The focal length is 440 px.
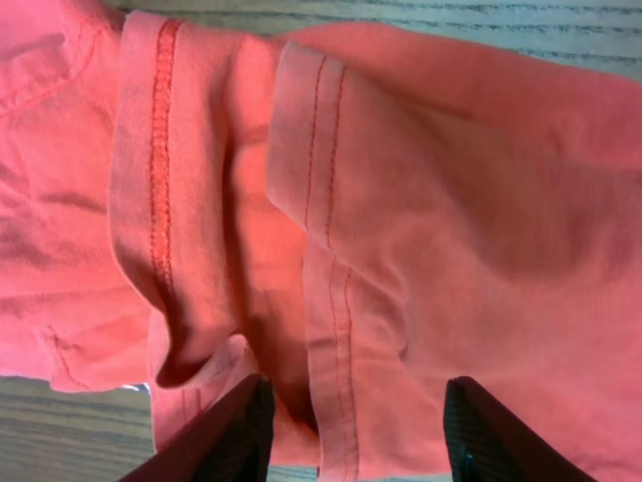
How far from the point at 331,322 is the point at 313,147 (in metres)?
0.070

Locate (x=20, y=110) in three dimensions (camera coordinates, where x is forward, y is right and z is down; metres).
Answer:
(0.187, -0.122, -0.053)

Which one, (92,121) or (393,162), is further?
(92,121)

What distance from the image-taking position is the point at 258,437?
0.285ft

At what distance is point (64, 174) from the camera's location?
0.186 metres

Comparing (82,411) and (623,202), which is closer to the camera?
(623,202)

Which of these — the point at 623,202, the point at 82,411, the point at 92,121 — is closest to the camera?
the point at 623,202

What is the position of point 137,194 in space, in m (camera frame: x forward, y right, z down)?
(0.163, -0.066, -0.017)

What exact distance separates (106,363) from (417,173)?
175mm

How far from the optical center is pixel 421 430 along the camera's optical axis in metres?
0.187

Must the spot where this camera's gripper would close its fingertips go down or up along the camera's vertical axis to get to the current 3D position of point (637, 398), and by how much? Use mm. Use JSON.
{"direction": "down", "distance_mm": 29}

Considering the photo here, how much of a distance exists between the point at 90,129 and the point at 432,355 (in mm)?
160

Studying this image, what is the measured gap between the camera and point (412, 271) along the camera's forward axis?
0.157 meters

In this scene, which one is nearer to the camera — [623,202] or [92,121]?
[623,202]

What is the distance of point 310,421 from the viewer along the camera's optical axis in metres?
0.194

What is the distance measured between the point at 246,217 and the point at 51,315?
113 millimetres

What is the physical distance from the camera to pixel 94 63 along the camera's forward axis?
17.3 centimetres

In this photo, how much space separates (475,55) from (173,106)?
110mm

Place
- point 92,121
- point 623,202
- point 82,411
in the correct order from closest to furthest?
point 623,202, point 92,121, point 82,411

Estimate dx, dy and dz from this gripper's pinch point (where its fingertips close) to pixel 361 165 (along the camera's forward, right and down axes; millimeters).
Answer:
(55, 7, -61)

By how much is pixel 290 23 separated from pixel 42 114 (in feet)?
0.351

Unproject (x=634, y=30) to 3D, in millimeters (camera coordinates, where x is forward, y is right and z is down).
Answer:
(141, 110, -74)

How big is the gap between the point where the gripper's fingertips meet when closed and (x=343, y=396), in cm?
9.6

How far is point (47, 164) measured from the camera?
187 mm

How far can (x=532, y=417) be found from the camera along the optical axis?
17.7 centimetres

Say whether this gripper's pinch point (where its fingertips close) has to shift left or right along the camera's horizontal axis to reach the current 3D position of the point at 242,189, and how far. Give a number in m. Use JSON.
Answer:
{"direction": "left", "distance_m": 0.038}

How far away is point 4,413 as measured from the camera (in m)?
0.289
